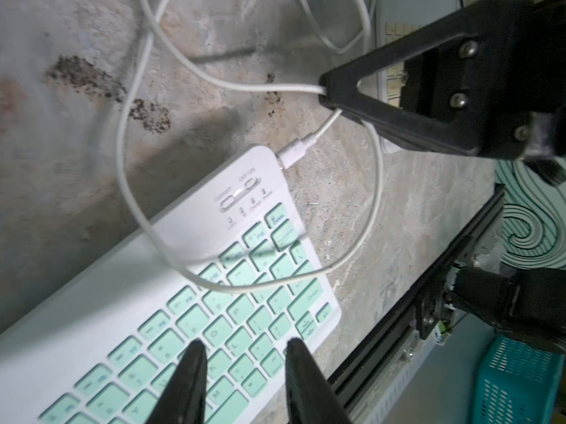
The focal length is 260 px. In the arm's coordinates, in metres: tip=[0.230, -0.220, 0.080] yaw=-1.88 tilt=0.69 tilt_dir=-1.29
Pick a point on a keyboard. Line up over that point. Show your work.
Keyboard: at (129, 297)
Spot straight below the gripper: (184, 290)
Gap right in the image ~ -0.028 m
Gap up in the image ~ 0.003 m
Image right, in the arm's axes = (cos(yaw), sin(yaw)) = (cos(-1.88), sin(-1.88)) = (-0.304, -0.953)
Image up, in the arm's axes = (-sin(yaw), cos(yaw)) = (0.953, -0.304)
Move = gap right * image right + gap up * image up = -0.028 * (-0.304, -0.953) + 0.003 * (0.953, -0.304) = (0.011, 0.026) m
Target = tip + move = (0.230, -0.220) + (0.011, 0.026) = (0.241, -0.194) m
Length of the move = sqrt(0.011**2 + 0.026**2) = 0.028 m
Lined up before moving (within 0.02 m)? 0.028 >= 0.02, so no
